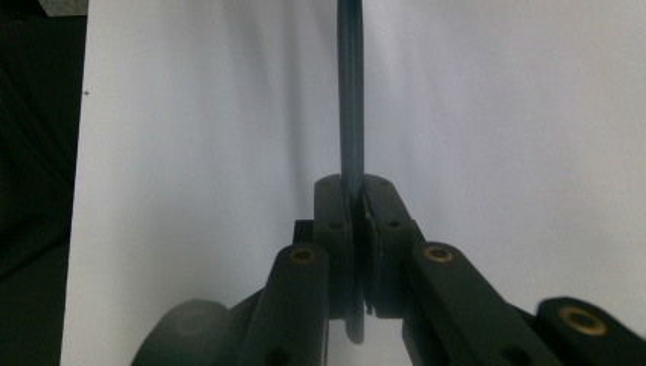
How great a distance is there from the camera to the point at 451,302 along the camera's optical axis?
0.179 ft

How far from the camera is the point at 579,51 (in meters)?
0.185

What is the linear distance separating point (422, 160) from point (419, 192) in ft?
0.054

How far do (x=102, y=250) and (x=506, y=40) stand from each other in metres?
0.232

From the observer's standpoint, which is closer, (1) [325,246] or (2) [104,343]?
(1) [325,246]

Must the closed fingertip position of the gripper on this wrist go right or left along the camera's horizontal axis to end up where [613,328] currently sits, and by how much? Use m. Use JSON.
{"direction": "right", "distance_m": 0.038}

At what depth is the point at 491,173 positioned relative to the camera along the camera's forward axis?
16.2cm

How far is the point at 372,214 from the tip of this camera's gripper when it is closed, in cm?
3.0

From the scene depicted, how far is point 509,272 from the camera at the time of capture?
0.489 feet

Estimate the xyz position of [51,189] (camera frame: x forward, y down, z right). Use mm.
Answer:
(255, 6, -211)

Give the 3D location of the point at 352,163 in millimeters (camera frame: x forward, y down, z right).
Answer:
(94, -5, 9)

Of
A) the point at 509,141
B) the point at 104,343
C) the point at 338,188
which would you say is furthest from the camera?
the point at 509,141

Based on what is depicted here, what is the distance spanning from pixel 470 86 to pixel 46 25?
379 millimetres

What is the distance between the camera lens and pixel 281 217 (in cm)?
15.2

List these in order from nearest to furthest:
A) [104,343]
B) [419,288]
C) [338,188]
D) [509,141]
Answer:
[419,288], [338,188], [104,343], [509,141]

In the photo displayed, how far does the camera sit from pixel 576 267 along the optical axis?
0.495 ft

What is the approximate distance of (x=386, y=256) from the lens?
75mm

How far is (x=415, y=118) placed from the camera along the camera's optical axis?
0.169m

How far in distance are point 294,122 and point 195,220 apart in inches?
2.60

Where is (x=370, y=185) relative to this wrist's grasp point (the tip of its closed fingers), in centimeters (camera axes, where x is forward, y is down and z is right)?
(-1.6, -0.6, 0.5)

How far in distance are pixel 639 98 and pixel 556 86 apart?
1.75 inches

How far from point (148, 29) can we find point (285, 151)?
104mm

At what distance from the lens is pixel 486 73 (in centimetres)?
17.8

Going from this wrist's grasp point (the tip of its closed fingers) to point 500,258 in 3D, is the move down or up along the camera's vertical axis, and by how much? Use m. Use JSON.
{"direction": "down", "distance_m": 0.028}

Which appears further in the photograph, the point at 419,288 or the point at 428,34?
the point at 428,34

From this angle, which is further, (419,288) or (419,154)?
(419,154)

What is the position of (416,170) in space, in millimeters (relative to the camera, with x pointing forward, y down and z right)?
(161, -6, 46)
